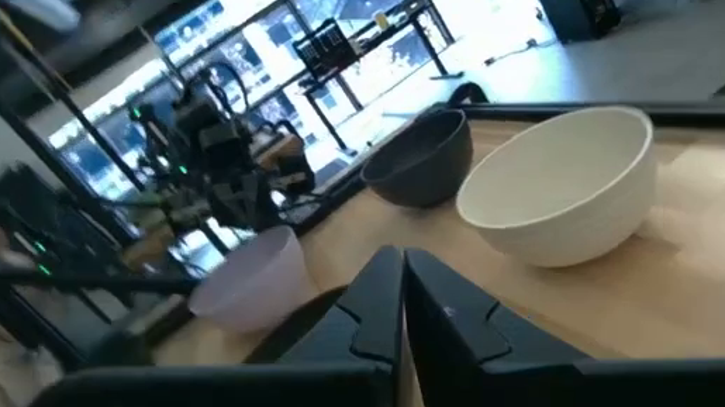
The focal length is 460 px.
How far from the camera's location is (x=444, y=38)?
4.39 m

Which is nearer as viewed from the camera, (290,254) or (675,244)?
(675,244)

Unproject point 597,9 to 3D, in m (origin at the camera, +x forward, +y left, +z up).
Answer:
(3.307, -1.740, 1.438)

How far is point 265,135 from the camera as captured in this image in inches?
23.44

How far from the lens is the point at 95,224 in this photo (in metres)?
1.99

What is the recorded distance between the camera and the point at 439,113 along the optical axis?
0.62 meters

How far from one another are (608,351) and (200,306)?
44.0cm

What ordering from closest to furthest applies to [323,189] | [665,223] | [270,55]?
[665,223] < [323,189] < [270,55]

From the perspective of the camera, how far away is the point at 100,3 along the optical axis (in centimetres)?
385.8

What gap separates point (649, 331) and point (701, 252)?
0.226 ft

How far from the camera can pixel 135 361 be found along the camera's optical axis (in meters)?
0.57

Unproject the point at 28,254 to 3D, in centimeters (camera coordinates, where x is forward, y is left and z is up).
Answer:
(176.9, 128.1, -19.4)

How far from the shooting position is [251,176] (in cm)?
56.5

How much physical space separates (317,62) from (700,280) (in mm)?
4247

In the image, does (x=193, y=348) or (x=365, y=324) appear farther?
(x=193, y=348)

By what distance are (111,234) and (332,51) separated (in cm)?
289.1

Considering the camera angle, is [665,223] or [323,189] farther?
[323,189]

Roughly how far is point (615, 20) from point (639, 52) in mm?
817

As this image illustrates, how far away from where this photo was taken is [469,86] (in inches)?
31.05

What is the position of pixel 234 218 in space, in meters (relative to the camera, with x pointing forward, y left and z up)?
(0.565, 0.157, -0.019)

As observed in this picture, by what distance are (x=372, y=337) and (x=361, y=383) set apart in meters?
0.03

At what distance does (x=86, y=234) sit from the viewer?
2.03m

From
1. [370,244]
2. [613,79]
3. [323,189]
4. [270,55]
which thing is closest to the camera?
[370,244]
